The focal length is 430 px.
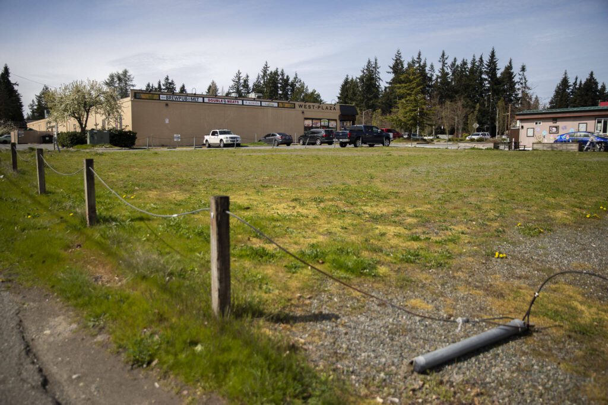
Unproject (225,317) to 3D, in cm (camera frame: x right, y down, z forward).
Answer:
(-71, 105, 391)

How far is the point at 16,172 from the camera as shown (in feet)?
43.4

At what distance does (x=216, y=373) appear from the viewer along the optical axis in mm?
3279

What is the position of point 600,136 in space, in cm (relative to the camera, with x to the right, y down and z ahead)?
(2627, -589, 3812)

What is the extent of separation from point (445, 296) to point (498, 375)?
1.56 metres

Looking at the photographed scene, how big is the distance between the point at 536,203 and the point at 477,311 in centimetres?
743

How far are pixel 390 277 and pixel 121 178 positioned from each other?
1084cm

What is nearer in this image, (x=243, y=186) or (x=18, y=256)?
(x=18, y=256)

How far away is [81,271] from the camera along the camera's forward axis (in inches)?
213

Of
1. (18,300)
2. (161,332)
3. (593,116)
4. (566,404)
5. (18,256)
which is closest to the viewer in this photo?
(566,404)

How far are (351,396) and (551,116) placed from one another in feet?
181

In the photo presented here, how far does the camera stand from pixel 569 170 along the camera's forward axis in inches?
716

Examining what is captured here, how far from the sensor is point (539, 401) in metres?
3.24

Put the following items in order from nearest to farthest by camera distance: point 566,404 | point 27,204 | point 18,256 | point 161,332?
point 566,404 < point 161,332 < point 18,256 < point 27,204

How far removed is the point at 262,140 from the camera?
156ft

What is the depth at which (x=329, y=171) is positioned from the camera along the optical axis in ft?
57.1

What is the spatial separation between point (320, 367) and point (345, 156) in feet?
73.0

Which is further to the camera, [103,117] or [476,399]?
[103,117]

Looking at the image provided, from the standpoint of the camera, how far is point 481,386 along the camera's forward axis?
11.2 ft

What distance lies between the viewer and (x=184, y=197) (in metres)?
10.2

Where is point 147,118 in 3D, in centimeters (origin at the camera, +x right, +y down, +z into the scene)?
(-1647, -887, 4531)

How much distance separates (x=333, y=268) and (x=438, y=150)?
1169 inches

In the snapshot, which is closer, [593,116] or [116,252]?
[116,252]
